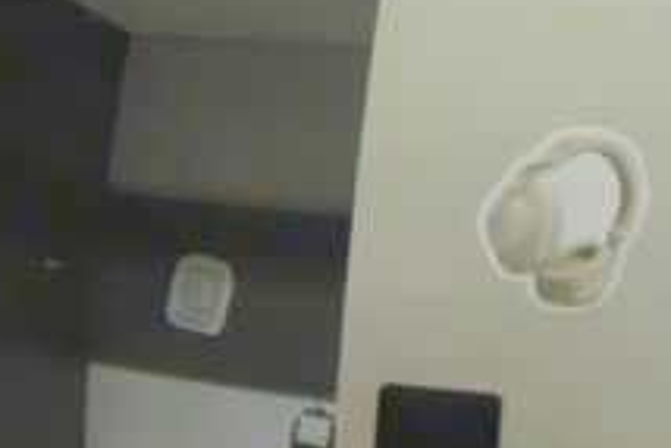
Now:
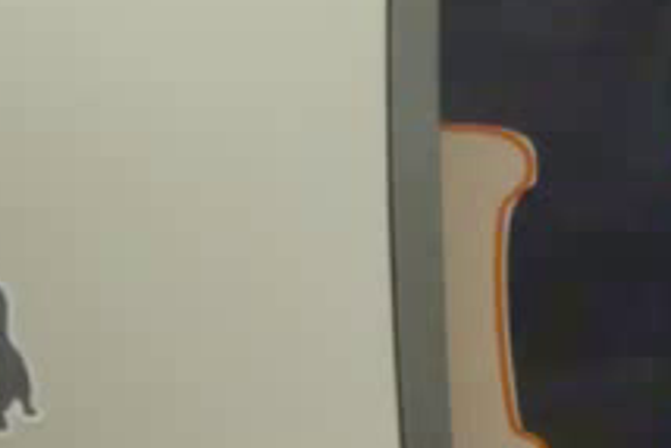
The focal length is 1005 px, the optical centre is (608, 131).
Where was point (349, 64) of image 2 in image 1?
out of view
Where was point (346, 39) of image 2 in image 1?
out of view
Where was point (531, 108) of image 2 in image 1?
out of view
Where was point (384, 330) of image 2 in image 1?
out of view
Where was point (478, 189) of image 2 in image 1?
out of view
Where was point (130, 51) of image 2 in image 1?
out of view
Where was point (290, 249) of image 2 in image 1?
out of view
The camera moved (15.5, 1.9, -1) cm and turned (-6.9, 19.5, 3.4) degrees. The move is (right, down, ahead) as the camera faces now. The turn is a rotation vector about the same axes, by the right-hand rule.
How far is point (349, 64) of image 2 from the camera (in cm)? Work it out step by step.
Match in image 1: out of view, so can't triangulate
Depth by eye ~ 31.4 cm
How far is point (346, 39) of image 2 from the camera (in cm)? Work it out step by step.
Match in image 1: out of view, so can't triangulate
Depth by eye ~ 31.4 cm
